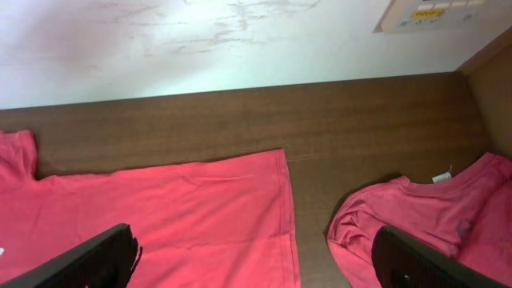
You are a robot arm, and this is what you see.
tcp to the label seen at <434, 13> along the approach axis, how far Answer: Around 29.7 cm.
How should I move, left or right, to get my gripper in line with the label seen at <434, 13>? Answer: Right.
on the wrist cam picture how far up or down is the label seen at <434, 13> from where the fingers aim Answer: 8.6 cm up.
